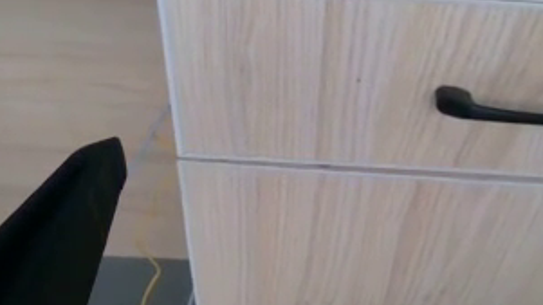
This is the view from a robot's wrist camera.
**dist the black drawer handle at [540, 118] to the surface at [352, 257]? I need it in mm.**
181 mm.

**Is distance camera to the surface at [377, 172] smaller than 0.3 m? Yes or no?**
No.

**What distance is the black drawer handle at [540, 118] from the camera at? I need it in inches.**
12.4 in.

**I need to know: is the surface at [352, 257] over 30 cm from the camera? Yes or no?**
Yes.

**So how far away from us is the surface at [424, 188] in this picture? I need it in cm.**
38.2 cm.

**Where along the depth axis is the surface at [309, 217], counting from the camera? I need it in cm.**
41.0 cm.

